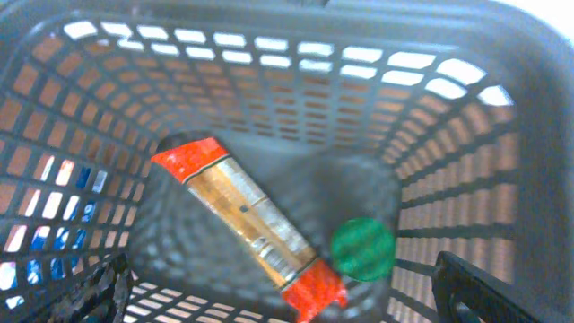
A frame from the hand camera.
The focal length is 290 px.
Should the jaws be shifted right to match up with the container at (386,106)?
=> yes
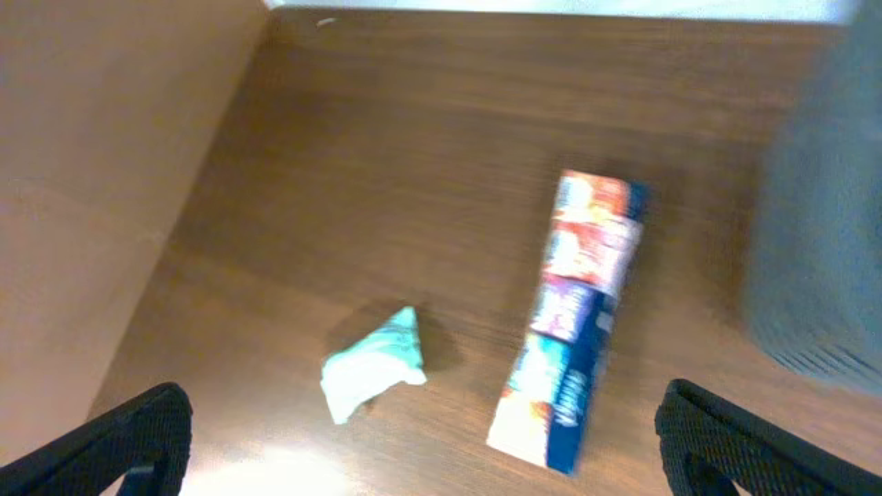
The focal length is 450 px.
Should the jaws be shifted right to match up with the small teal packet at (381,363)?
=> no
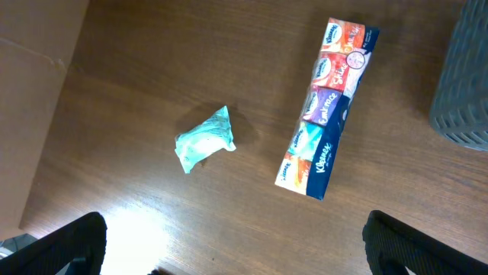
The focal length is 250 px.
Should the jaws be shifted right to match up with the small teal packet at (210,137)?
=> no
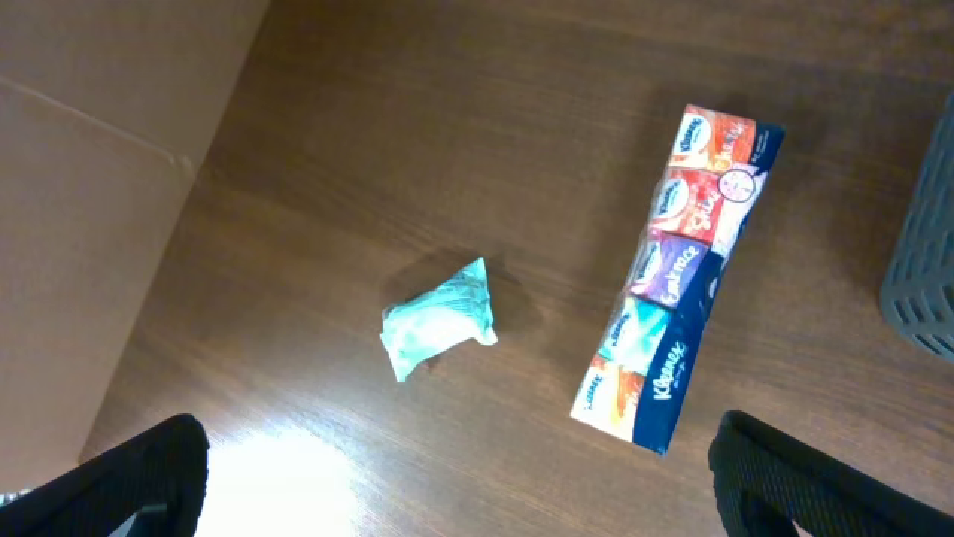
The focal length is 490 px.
Should the jaws be shifted right to match up with the small teal packet at (444,318)?
=> no
